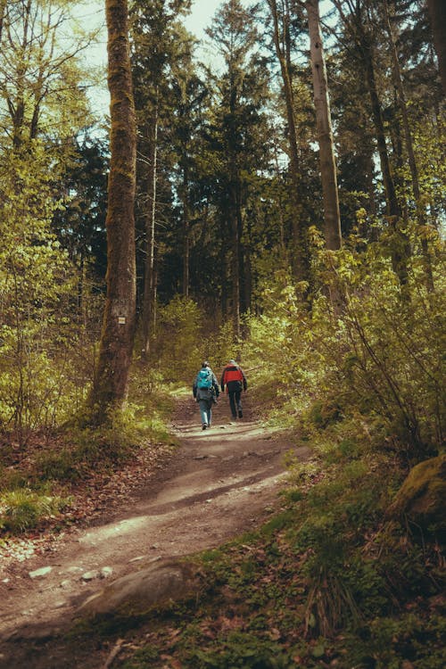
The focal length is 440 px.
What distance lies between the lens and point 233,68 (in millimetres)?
24516

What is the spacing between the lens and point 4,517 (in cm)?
555

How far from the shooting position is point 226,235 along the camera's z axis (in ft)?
96.7

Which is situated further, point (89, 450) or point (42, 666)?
point (89, 450)

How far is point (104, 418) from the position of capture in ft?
27.7

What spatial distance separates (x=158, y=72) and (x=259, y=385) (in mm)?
14513

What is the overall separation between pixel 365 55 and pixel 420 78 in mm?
10729

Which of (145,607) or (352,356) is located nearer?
(145,607)

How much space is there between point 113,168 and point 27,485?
21.5 feet

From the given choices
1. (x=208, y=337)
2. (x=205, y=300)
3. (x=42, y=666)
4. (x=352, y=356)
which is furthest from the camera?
(x=205, y=300)

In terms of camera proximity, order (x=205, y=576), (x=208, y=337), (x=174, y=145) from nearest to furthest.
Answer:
(x=205, y=576), (x=174, y=145), (x=208, y=337)

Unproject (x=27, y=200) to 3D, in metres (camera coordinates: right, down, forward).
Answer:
(-4.16, -2.85, 9.36)

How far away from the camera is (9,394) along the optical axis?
8.18 m

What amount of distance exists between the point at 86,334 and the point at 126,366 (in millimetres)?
1583

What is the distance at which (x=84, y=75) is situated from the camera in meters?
14.8

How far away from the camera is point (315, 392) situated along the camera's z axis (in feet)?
31.1

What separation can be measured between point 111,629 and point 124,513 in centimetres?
280

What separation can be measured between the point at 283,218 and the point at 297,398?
54.5 feet

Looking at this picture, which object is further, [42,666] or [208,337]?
[208,337]

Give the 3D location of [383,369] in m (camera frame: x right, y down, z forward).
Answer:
(1.62, 0.36, 4.46)

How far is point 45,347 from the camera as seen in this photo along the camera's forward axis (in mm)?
8812

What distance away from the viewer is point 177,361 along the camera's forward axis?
23922 millimetres

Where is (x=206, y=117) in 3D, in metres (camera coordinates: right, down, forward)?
(-0.97, -12.81, 25.98)
